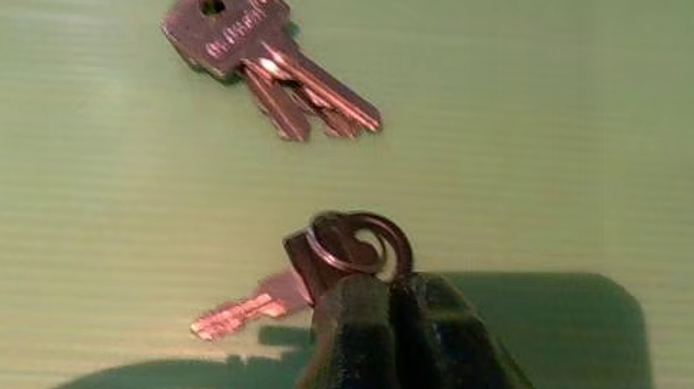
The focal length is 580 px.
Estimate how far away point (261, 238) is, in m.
0.117
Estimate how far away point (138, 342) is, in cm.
10.9
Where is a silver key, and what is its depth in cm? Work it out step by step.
Pixel: (281, 295)
Endpoints: (191, 330), (303, 285)
Span in pixels = sqrt((303 - 191)**2 + (330 - 285)**2) = 121 px
True span ~ 2.3 cm
Depth = focal length * true span / span in pixels = 580 * 2.3 / 121 = 11.0 cm
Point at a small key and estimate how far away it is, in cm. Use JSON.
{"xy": [216, 40], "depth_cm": 12.5}
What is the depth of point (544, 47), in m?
0.136
